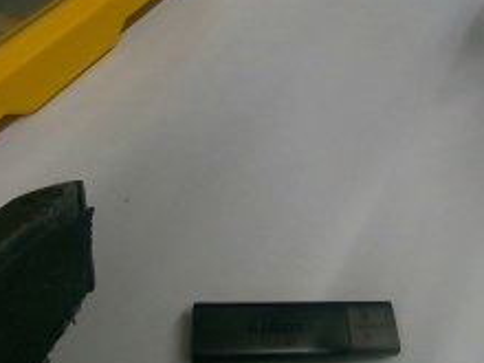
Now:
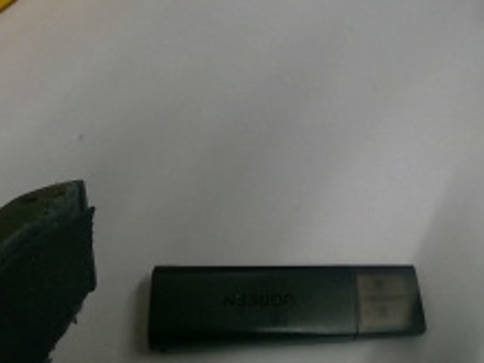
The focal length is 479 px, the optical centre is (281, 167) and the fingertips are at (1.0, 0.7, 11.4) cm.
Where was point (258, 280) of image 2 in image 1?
[274, 312]
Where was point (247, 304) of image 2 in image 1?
[266, 331]
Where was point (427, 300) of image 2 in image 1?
[401, 328]
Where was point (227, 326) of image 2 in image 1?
[251, 349]
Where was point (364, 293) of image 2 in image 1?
[353, 322]
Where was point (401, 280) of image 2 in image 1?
[381, 312]
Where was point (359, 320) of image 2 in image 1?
[350, 342]
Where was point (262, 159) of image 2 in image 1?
[271, 217]
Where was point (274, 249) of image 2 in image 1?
[283, 288]
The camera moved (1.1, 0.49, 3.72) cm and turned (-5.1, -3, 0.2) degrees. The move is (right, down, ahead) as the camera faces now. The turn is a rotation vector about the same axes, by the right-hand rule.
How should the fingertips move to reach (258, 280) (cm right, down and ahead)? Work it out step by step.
In image 1: (274, 312)
Lens distortion: small
Corrected for the turn = (274, 312) rotated by (5.1, 3, -0.2) degrees = (299, 267)
Parallax in x = 299 − 258 = 41 px
Pixels from centre = 299 − 281 = 18 px
Depth = (focal length × move right − pixels from centre × move ahead) ÷ parallax = (479 × 1.1 − 18 × 3.72) ÷ 41 = (526.9 − 66.96) ÷ 41 = 459.94 ÷ 41 = 11.2 cm
Right of the camera = (x − centre x) × depth ÷ focal length = (258 − 281) × 11.2 ÷ 479 = -0.5 cm
Down from the camera = (y − centre y) × depth ÷ focal length = (280 − 167) × 11.2 ÷ 479 = 2.6 cm
From the fingertips = (right, down, depth) − fingertips = (-0.5, 2.6, 11.2) − (1.0, 0.7, 11.4) = (-1.5, 1.9, -0.2) cm
Between the fingers? maybe
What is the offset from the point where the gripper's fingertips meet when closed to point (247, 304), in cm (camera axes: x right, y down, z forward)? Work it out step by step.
In image 1: (266, 331)
Lens distortion: small
Corrected for the turn = (266, 331) rotated by (5.1, 3, -0.2) degrees = (292, 285)
Parallax in x = 292 − 247 = 45 px
Pixels from centre = 292 − 281 = 11 px
Depth = (focal length × move right − pixels from centre × move ahead) ÷ parallax = (479 × 1.1 − 11 × 3.72) ÷ 45 = (526.9 − 40.92) ÷ 45 = 485.98 ÷ 45 = 10.8 cm
Right of the camera = (x − centre x) × depth ÷ focal length = (247 − 281) × 10.8 ÷ 479 = -0.8 cm
Down from the camera = (y − centre y) × depth ÷ focal length = (304 − 167) × 10.8 ÷ 479 = 3.1 cm
From the fingertips = (right, down, depth) − fingertips = (-0.8, 3.1, 10.8) − (1.0, 0.7, 11.4) = (-1.8, 2.4, -0.6) cm
Between the fingers? no
